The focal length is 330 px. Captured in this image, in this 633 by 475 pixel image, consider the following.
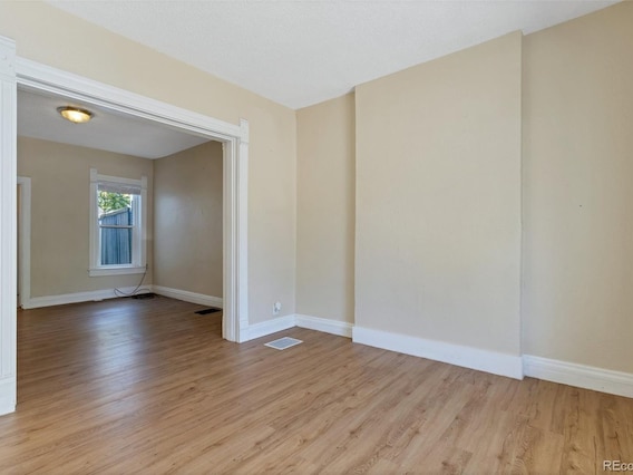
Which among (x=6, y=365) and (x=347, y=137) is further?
(x=347, y=137)

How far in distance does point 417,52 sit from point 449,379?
2.80 meters

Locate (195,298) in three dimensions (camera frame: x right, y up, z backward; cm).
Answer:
(-214, -108, -587)

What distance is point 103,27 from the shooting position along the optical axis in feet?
8.37

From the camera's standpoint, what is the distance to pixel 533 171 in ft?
8.78

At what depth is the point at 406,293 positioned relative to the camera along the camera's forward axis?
10.7 ft

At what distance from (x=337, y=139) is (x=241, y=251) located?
1.71 m

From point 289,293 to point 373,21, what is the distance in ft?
9.87

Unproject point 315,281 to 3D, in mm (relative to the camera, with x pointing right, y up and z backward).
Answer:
(-6, -548, -4109)

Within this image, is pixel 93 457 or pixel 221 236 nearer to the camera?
pixel 93 457

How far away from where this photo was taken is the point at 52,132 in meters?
5.16

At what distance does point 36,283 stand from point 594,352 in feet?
24.0

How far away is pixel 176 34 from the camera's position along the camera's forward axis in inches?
105

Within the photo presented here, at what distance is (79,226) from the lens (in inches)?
236

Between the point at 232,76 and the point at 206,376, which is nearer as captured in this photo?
the point at 206,376

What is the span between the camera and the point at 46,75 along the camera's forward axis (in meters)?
2.26

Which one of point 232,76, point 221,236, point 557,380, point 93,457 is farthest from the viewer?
point 221,236

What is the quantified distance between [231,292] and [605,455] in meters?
3.15

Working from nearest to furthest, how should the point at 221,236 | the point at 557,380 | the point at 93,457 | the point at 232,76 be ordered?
the point at 93,457 → the point at 557,380 → the point at 232,76 → the point at 221,236

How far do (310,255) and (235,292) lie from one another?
1.04m

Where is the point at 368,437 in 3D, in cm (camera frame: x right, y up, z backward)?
(29, -113, -187)

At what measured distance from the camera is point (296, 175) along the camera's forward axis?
168 inches

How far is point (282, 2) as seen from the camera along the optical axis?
90.7 inches
